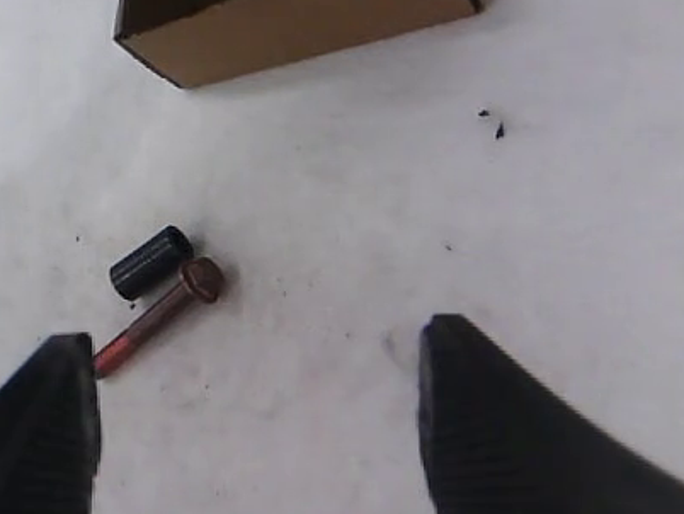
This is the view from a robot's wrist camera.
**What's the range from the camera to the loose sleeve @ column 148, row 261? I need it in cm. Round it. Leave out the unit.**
34

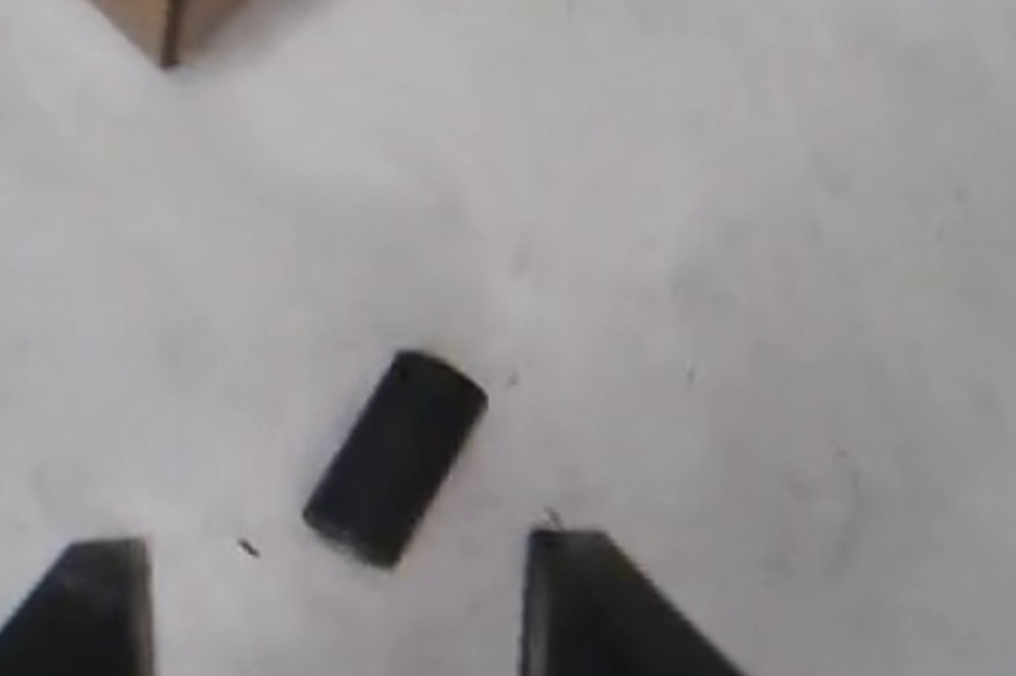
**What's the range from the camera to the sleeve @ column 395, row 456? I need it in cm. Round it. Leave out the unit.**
23

